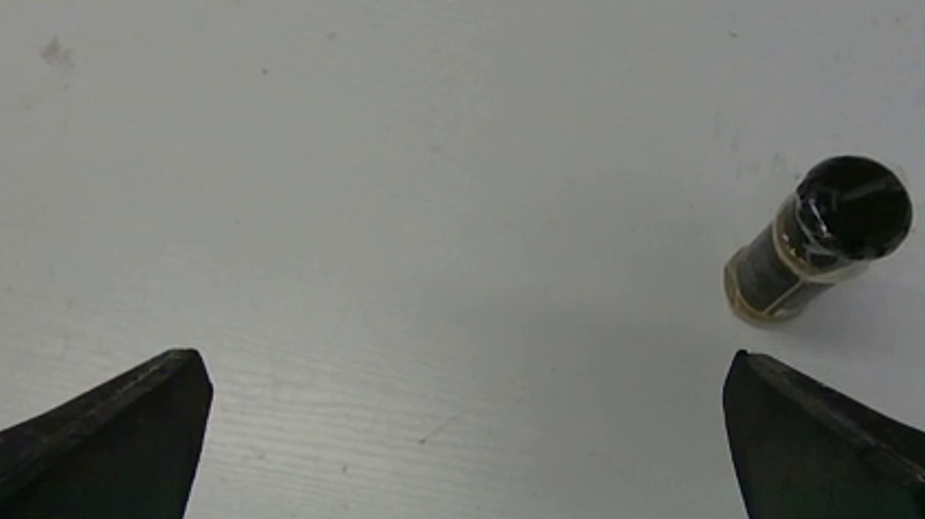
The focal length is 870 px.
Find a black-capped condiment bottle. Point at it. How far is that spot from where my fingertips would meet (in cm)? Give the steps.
Where the fingertips would meet: pixel (460, 369), depth ≈ 14.9 cm
Black-capped condiment bottle: pixel (847, 218), depth ≈ 30.7 cm
Forward = object depth - fingertip depth = 30.7 - 14.9 = 15.8 cm
Right of the fingertips ≈ 13.8 cm
Down from the fingertips ≈ -3.1 cm
Distance = √(forward² + right² + down²) = √(15.8² + 13.8² + (-3.1)²) = 21.2 cm
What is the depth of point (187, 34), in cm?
44.5
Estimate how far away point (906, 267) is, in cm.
41.4
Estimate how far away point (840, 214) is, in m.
0.308
